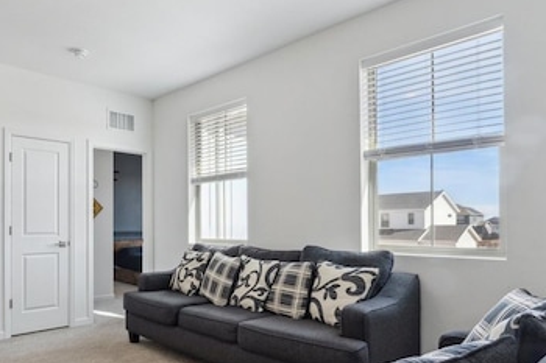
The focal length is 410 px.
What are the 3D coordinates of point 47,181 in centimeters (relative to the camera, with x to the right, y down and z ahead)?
(-241, -1, 402)

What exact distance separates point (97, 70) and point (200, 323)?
2808 millimetres

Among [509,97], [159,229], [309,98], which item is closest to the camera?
[509,97]

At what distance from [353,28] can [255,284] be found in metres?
2.14

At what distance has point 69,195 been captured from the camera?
4.19 metres

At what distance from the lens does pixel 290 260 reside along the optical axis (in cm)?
346

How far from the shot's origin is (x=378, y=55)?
133 inches

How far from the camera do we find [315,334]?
99.2 inches

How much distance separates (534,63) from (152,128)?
3885 mm

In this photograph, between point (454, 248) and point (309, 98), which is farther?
point (309, 98)

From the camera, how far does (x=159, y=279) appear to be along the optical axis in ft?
12.3

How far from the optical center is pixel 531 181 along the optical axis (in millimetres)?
2779

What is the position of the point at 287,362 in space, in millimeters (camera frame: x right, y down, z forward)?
(70, 1108, 2540)

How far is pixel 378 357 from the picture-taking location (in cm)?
251

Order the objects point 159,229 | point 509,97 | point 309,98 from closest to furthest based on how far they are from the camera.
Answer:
point 509,97 < point 309,98 < point 159,229

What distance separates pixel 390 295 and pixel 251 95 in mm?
2285

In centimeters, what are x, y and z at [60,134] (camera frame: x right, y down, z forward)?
(-232, -52, 416)

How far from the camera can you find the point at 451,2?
3.11m

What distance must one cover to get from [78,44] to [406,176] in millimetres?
2907

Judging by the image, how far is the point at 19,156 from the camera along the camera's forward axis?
12.4 ft

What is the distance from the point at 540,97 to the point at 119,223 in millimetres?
6992

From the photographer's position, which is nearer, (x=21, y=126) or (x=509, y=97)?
(x=509, y=97)

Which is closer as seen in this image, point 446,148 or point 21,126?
point 446,148
